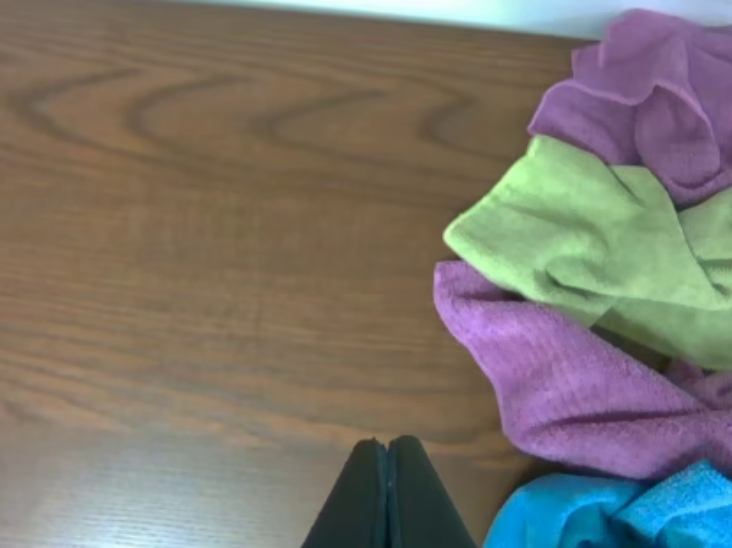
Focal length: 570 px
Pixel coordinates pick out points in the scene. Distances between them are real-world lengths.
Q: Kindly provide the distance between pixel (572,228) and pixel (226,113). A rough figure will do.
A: approximately 29 cm
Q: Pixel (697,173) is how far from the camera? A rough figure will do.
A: approximately 40 cm
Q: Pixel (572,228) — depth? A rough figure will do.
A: approximately 42 cm
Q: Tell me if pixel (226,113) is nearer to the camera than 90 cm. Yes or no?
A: yes
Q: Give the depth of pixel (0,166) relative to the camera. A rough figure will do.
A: approximately 46 cm
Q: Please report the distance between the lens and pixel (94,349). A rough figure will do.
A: approximately 44 cm
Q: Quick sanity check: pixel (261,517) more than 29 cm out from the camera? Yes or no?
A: yes
